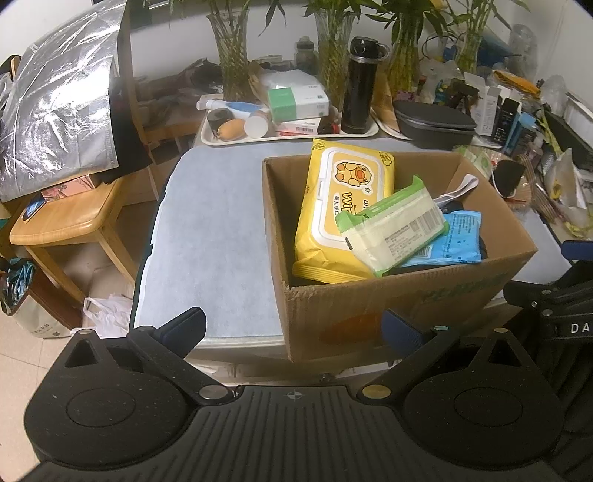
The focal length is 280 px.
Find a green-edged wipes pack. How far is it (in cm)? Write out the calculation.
Pixel: (388, 231)
Edge pixels: (377, 201), (411, 254)
Apparent size = √((411 − 377)² + (254 − 201)²) = 63 px
True size ≈ 5.2 cm
Distance = focal length × true size ÷ apparent size = 280 × 5.2 ÷ 63 = 23.1 cm
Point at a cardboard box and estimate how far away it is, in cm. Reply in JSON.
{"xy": [326, 320], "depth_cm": 21.7}
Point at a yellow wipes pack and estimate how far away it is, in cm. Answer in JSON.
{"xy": [347, 178], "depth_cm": 24.0}
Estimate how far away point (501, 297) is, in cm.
35.7
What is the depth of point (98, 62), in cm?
42.2
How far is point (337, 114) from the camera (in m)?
0.62
